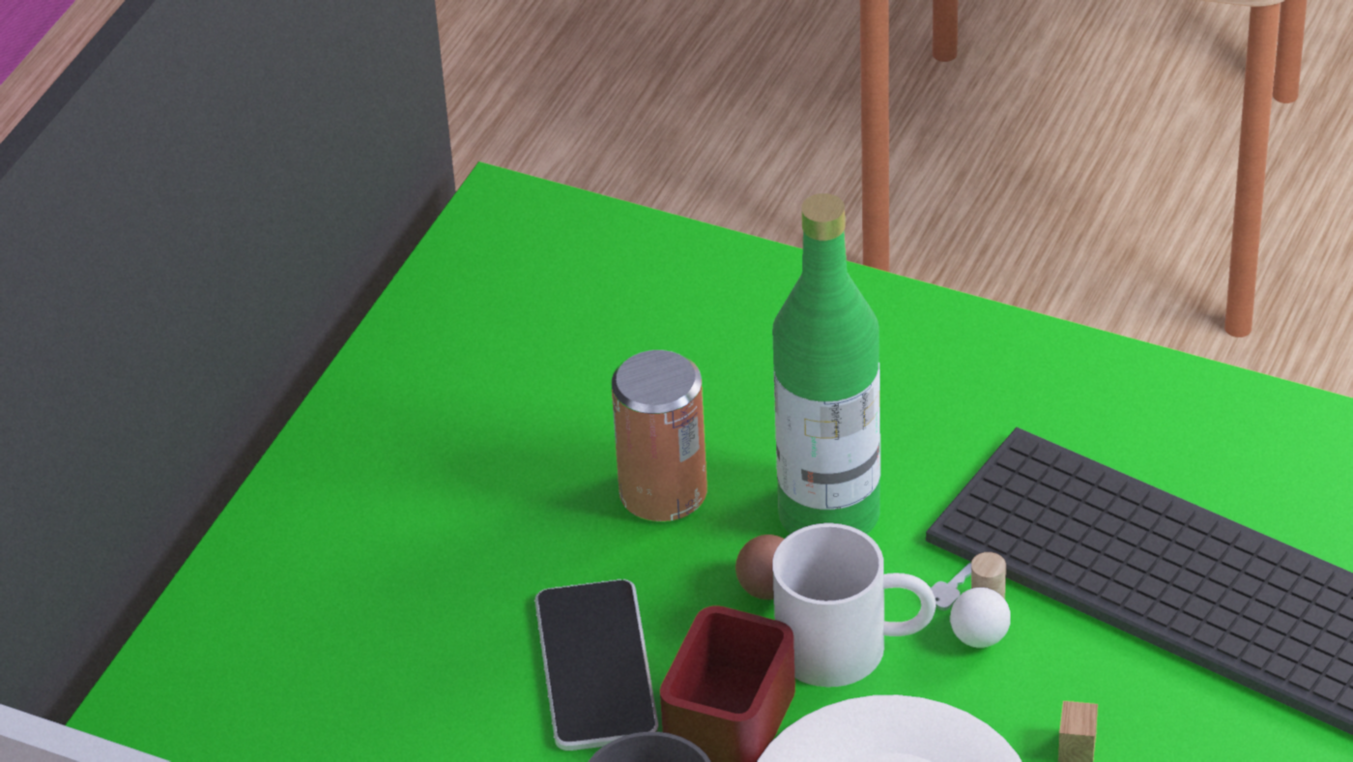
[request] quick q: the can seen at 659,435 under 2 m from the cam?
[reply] No
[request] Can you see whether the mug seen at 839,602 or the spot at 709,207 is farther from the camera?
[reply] The spot at 709,207 is further away.
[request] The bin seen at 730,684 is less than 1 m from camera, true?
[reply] No
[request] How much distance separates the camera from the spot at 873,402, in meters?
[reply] The spot at 873,402 sits about 2.73 m away.
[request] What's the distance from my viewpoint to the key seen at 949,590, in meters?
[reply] 2.77 m or so.
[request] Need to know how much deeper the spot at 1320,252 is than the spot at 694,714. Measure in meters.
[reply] 1.36 m.
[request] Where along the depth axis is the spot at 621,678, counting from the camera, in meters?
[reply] About 2.72 m from the camera.
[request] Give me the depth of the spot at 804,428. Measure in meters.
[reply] Close to 2.73 m.
